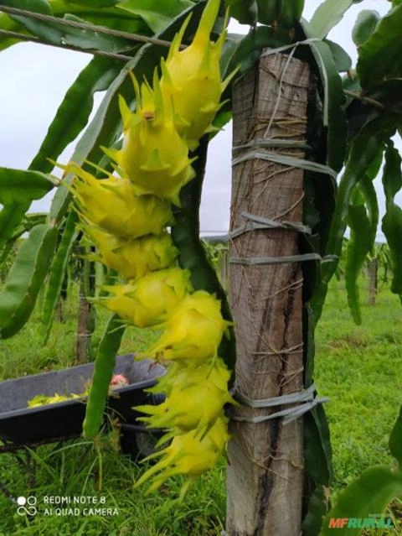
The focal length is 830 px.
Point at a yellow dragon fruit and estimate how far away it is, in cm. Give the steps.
Position in the image: (152, 146)
Edge pixels: (134, 77), (164, 198)
Size in the image = √((164 − 134)² + (198 − 77)²) = 125 px
Actual size ≈ 14.0 cm
Depth = focal length × actual size ÷ size in the image = 830 × 14.0 ÷ 125 = 93.0 cm
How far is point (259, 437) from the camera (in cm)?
106.2
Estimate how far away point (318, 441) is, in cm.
107.9
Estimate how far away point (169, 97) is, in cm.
94.2
